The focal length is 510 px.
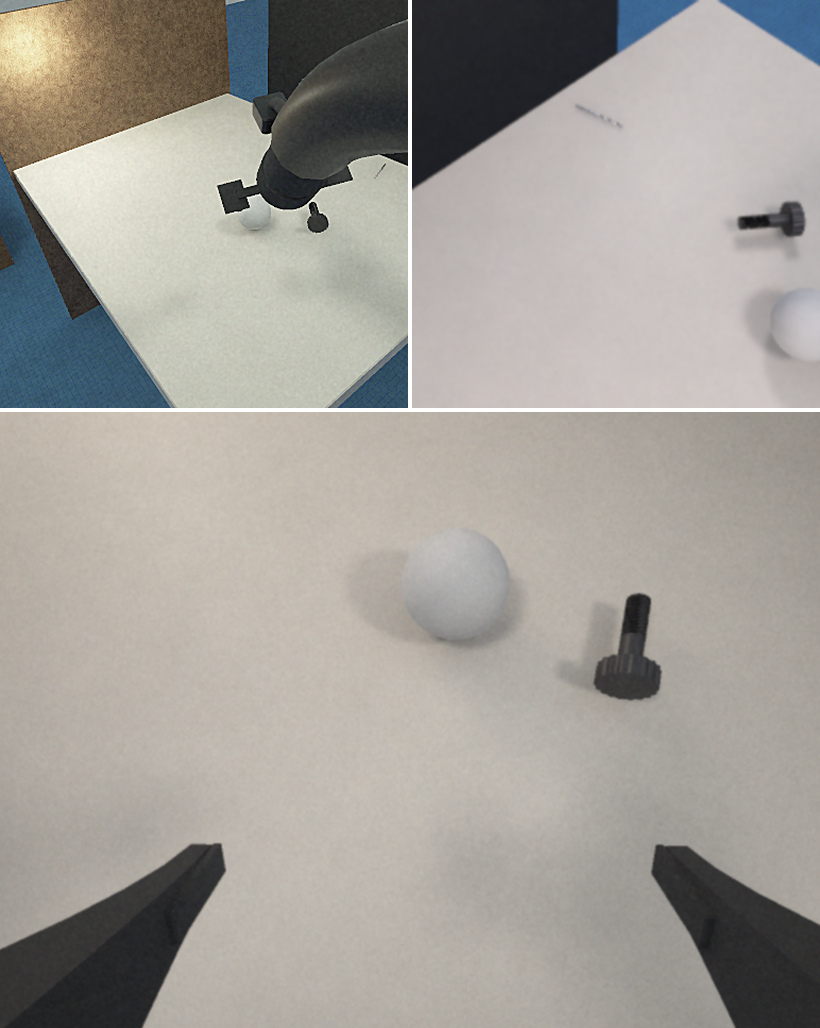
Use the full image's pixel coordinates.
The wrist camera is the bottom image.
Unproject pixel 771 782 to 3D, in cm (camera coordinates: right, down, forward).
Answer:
(22.9, 3.9, 31.4)

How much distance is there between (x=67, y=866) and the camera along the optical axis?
29.0cm

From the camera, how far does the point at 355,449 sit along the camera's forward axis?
38.9 centimetres

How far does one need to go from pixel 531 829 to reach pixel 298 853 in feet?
0.449

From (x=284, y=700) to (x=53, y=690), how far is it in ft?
0.461

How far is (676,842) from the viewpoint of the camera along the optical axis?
301 millimetres

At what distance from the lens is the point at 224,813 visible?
301 mm

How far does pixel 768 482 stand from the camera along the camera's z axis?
39.0 centimetres

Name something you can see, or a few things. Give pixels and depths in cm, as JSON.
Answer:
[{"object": "bolt", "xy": [630, 667], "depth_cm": 29.6}]

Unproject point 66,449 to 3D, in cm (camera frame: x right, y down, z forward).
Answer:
(-25.0, -19.7, 38.1)

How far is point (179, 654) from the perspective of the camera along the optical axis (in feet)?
1.090

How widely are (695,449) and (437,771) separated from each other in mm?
335

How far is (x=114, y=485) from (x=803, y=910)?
52.8 cm

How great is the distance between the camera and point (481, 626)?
0.997 feet

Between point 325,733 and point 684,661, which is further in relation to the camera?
point 684,661

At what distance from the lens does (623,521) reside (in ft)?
1.230

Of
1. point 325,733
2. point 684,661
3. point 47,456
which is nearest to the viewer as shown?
point 325,733
